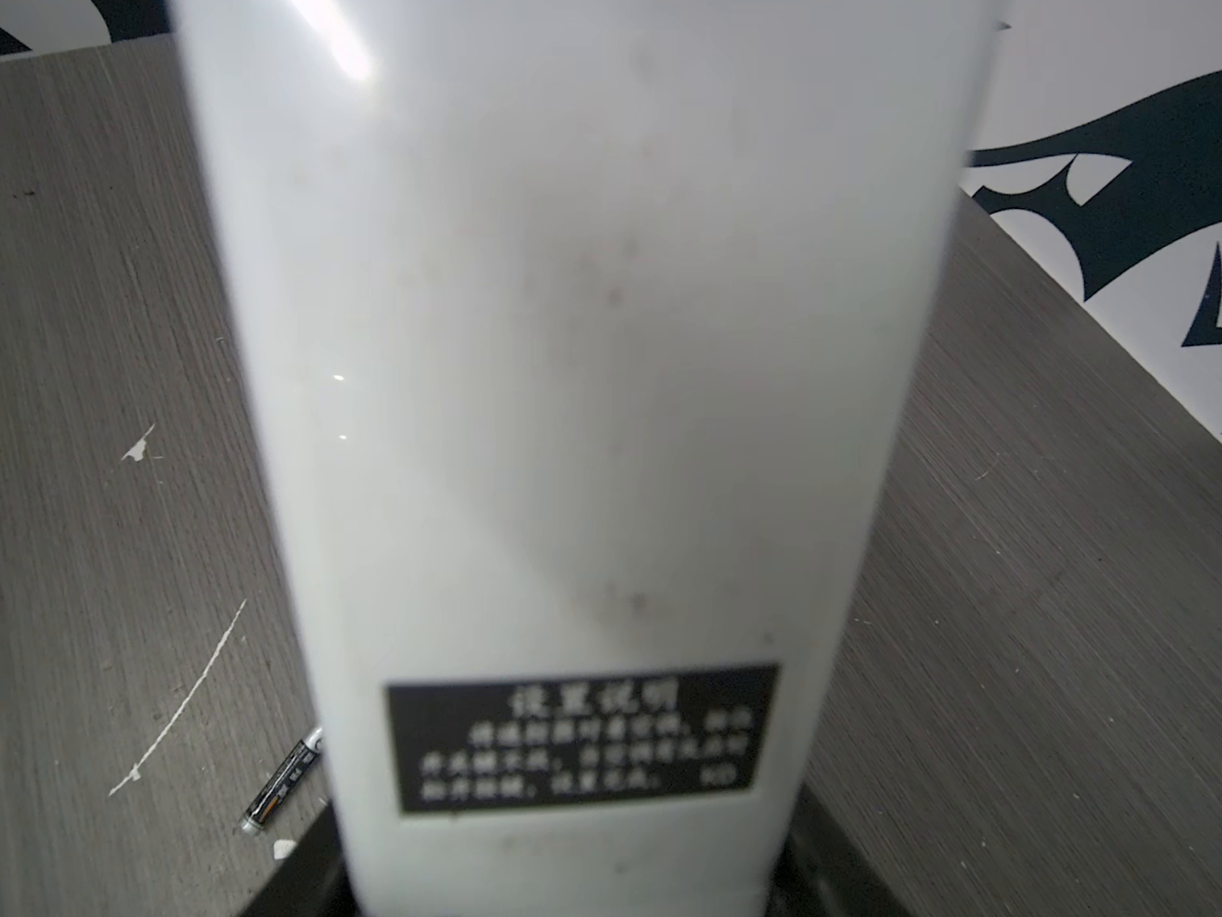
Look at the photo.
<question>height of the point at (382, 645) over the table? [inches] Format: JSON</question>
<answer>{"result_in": 8.7}</answer>
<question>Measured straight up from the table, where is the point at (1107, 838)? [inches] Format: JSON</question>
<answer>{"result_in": 0.0}</answer>
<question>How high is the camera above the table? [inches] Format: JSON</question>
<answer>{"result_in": 10.7}</answer>
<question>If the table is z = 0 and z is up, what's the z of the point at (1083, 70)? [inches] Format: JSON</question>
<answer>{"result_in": 3.2}</answer>
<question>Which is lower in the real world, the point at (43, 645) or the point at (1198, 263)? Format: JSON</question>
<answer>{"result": "point at (43, 645)"}</answer>
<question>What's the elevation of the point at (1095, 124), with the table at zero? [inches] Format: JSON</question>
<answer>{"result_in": 2.5}</answer>
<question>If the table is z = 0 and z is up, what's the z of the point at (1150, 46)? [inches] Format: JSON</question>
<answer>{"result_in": 4.2}</answer>
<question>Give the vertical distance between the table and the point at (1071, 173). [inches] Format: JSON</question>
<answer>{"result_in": 1.4}</answer>
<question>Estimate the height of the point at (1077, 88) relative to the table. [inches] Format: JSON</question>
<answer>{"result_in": 2.8}</answer>
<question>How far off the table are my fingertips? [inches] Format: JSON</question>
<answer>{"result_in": 6.5}</answer>
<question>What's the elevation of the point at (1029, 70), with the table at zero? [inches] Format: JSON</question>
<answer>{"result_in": 2.5}</answer>
